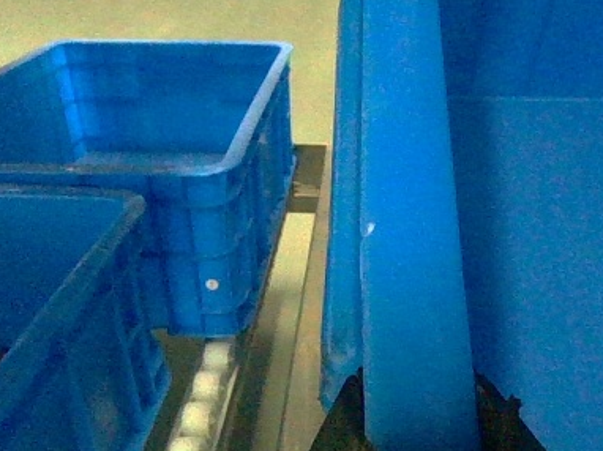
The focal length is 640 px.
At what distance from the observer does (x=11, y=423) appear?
30.3cm

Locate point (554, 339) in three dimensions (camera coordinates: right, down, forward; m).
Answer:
(0.101, 0.046, 0.246)

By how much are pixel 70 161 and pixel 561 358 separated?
78.6cm

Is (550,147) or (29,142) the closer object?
(550,147)

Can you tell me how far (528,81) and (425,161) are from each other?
0.746ft

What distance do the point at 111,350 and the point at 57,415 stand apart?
6.9 centimetres

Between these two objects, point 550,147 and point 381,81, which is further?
point 550,147

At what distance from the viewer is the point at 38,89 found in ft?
2.70

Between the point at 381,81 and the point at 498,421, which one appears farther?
the point at 381,81

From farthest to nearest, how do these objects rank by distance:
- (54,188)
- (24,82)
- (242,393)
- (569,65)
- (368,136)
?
1. (24,82)
2. (242,393)
3. (54,188)
4. (569,65)
5. (368,136)

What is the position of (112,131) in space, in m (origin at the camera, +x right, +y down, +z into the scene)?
(-0.257, -0.128, 0.909)

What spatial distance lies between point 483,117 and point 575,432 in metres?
0.16

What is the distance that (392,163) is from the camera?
10.3cm

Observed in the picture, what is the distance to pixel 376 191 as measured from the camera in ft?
0.33

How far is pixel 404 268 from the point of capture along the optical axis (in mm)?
92

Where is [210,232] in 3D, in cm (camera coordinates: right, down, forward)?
(-7.0, 0.6, 51.0)

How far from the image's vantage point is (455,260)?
3.63 inches

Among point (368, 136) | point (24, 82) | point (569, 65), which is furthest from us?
point (24, 82)

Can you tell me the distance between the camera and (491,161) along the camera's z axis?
0.981ft

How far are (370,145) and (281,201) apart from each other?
0.66 meters

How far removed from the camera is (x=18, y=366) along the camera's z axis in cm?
30.8

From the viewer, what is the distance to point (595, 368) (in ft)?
0.77
